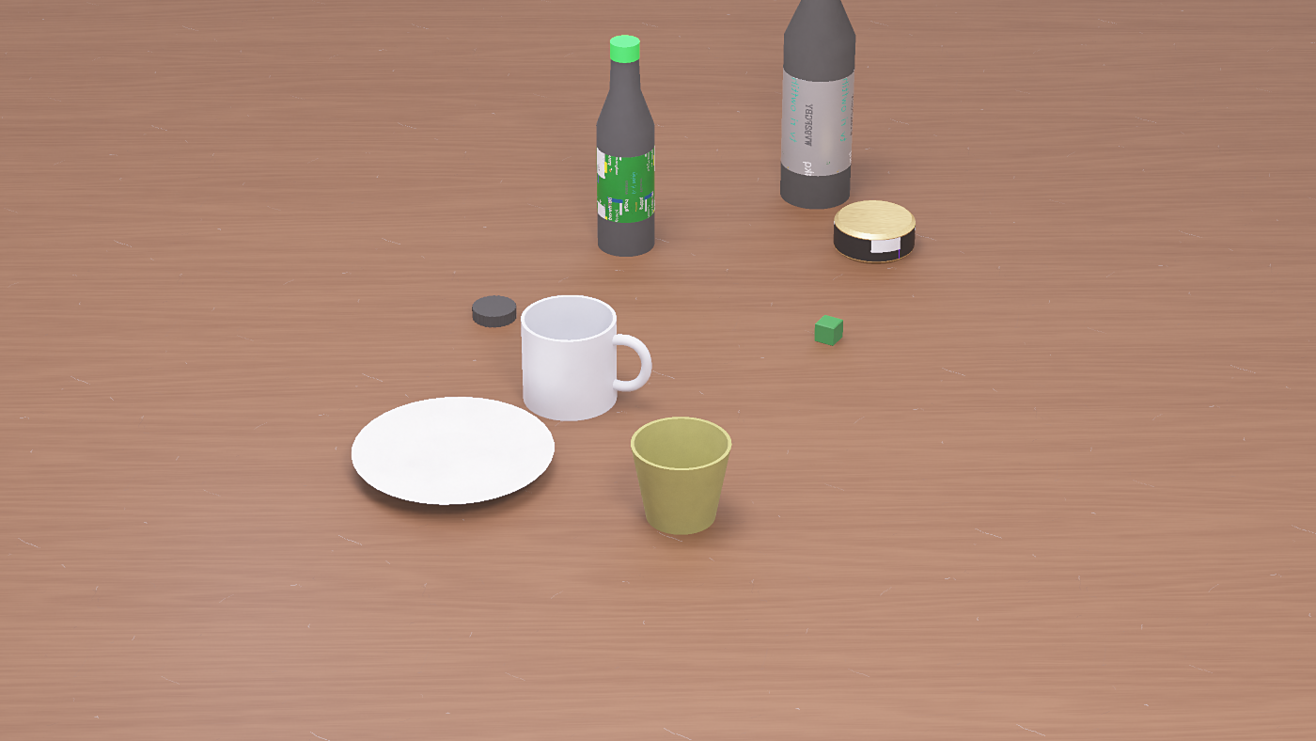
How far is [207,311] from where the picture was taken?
9.310ft

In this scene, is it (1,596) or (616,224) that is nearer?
(1,596)

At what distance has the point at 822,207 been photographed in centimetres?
303.1

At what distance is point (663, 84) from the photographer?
3310 mm

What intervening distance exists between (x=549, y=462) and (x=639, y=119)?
467mm

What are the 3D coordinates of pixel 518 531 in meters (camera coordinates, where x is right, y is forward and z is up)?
(-0.124, 2.493, -0.143)

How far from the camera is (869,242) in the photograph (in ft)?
9.54

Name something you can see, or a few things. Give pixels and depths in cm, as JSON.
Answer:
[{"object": "bottle", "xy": [625, 158], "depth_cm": 288.0}, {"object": "can", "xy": [874, 231], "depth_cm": 291.1}]

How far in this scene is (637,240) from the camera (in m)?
2.93

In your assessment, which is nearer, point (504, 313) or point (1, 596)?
point (1, 596)

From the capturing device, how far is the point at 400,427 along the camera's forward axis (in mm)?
2623

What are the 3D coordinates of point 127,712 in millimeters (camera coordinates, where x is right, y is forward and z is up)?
(-428, 2268, -275)

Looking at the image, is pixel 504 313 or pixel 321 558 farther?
pixel 504 313

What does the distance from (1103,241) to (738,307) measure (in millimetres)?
413

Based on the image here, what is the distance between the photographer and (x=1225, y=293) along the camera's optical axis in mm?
2869

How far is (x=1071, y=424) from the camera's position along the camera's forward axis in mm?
2650

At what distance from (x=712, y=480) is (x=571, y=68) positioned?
39.75 inches

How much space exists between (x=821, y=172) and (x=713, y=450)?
589mm
